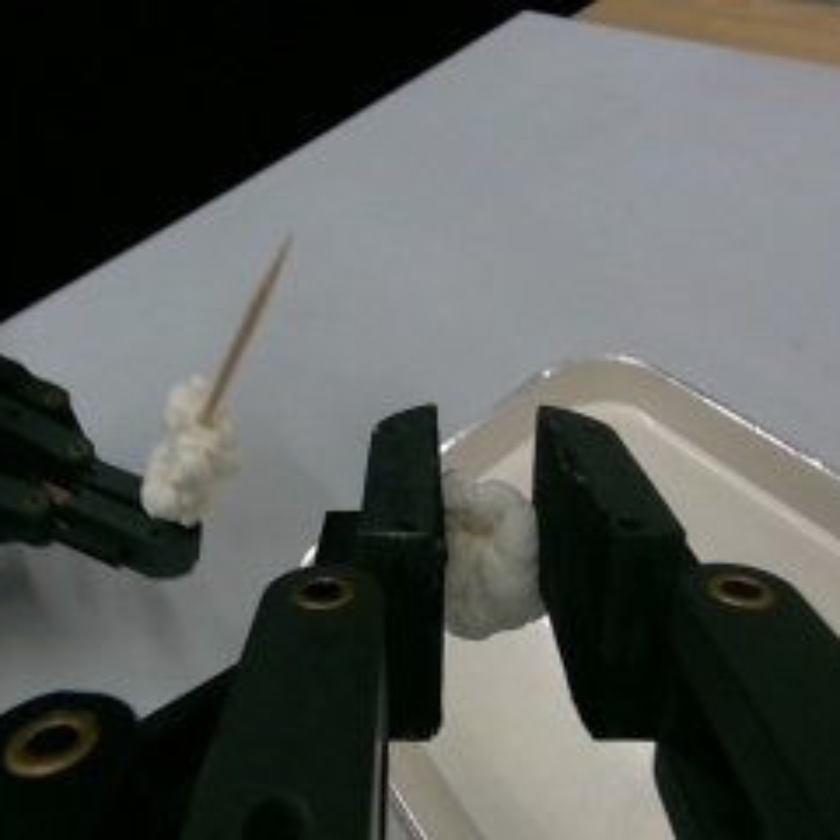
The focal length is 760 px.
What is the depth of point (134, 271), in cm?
49.4
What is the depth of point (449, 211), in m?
0.418
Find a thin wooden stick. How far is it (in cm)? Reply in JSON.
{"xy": [278, 267], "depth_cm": 42.5}
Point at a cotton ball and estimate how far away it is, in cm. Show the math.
Position in the image: (491, 600)
Edges: (491, 480), (495, 630)
Size in pixels = √((495 − 491)² + (630 − 480)²) = 150 px
True size ≈ 1.9 cm
Depth = focal length × true size ÷ size in pixels = 760 × 1.9 ÷ 150 = 9.6 cm
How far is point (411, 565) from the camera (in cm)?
7.5
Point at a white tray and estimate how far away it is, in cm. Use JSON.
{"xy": [512, 778], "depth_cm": 20.4}
